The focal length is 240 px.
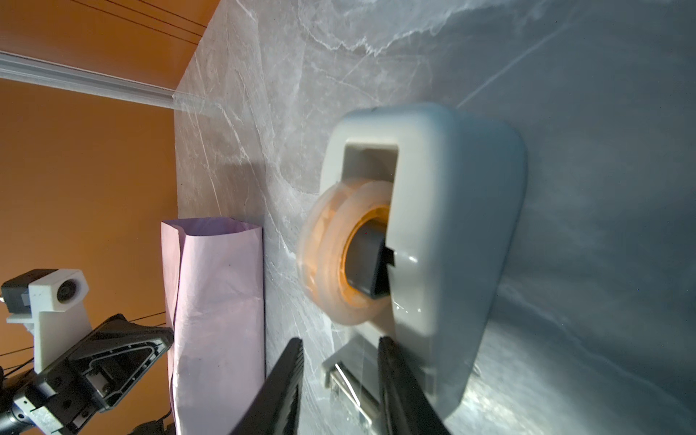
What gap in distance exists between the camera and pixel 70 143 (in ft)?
2.015

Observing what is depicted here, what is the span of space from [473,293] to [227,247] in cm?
20.5

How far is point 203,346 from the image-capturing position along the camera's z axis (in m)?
0.222

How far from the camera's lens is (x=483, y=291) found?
8.6 centimetres

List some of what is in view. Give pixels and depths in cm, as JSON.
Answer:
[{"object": "tape roll", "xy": [339, 264], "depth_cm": 7.4}]

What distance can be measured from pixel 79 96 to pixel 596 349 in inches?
38.25

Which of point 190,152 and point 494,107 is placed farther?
point 190,152

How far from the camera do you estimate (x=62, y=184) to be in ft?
2.000

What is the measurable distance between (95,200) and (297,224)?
759mm

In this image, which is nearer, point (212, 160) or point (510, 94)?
point (510, 94)

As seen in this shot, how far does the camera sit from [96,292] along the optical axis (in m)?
0.664

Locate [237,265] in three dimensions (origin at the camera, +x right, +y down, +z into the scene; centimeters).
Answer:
(-9.9, 4.9, 23.5)

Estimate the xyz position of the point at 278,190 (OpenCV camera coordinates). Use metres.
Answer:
(-0.059, -0.017, 0.230)

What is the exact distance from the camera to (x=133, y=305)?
2.346ft

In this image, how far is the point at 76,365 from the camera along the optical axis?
0.234 meters

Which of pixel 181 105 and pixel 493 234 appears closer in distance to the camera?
pixel 493 234

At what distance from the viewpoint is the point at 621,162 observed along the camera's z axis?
0.227ft

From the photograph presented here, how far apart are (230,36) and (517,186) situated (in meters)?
0.367
